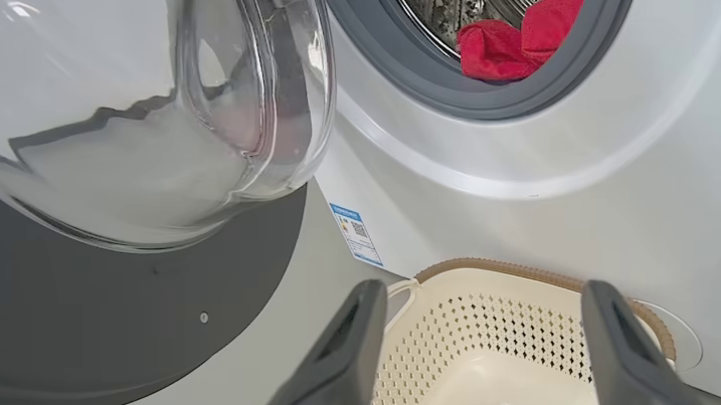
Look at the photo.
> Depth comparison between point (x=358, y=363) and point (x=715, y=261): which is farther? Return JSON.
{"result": "point (x=715, y=261)"}
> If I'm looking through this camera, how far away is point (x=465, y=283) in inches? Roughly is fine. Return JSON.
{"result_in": 23}
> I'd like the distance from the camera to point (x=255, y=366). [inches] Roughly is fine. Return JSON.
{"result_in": 30}
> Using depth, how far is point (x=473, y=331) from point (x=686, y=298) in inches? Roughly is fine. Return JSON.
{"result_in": 11}
